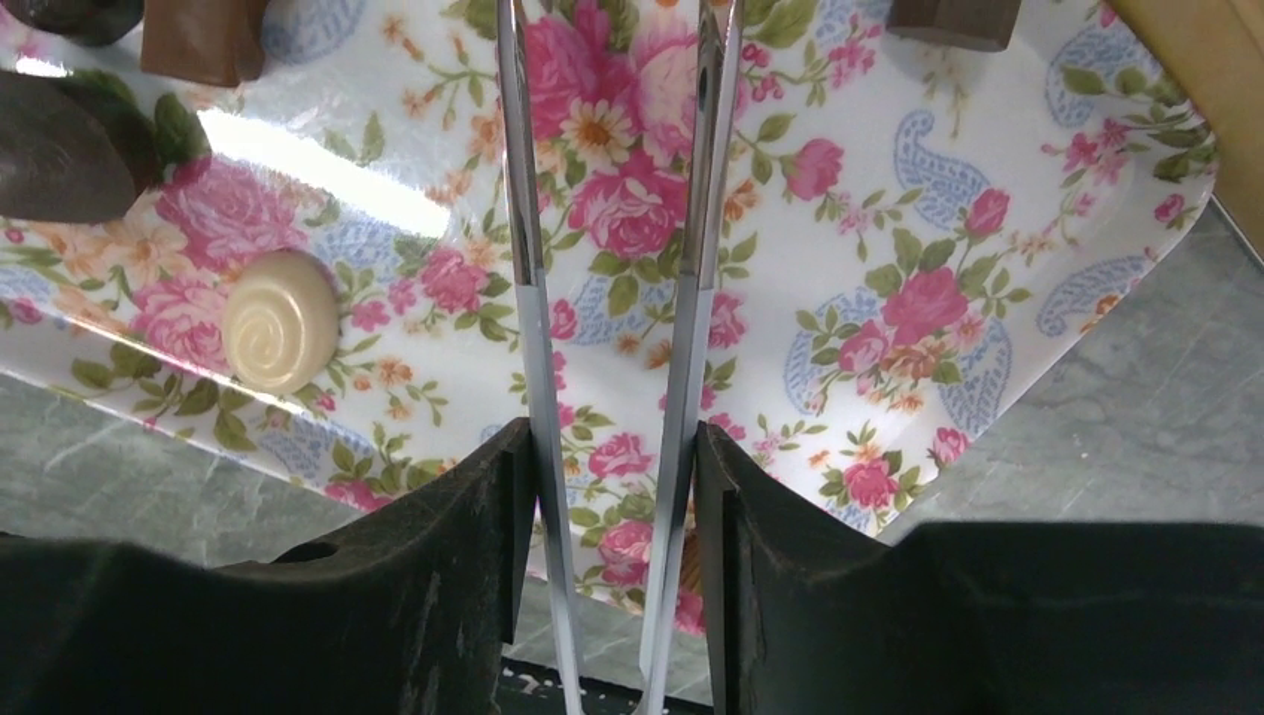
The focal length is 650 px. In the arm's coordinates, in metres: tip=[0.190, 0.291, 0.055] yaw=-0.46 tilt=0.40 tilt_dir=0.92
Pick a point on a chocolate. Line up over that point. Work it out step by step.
Chocolate: at (81, 164)
Where the gripper would land: (612, 351)
Gap right in the image ≈ -0.108 m
Gap up in the image ≈ 0.059 m
Image right, in the arm's axes = (cos(yaw), sin(yaw)) = (cos(-0.46), sin(-0.46)) = (0.896, -0.444)
Image up, in the arm's axes = (-sin(yaw), cos(yaw)) = (0.444, 0.896)
Move = gap right · image right + gap up · image up = -0.108 · (0.896, -0.444) + 0.059 · (0.444, 0.896) = (-0.071, 0.101) m
Target = tip + move = (0.190, 0.291) + (-0.071, 0.101) = (0.119, 0.392) m
Length of the move = √((-0.071)² + 0.101²) = 0.123 m
Lined up to begin with (within 0.02 m)? 0.123 ≥ 0.02, so no
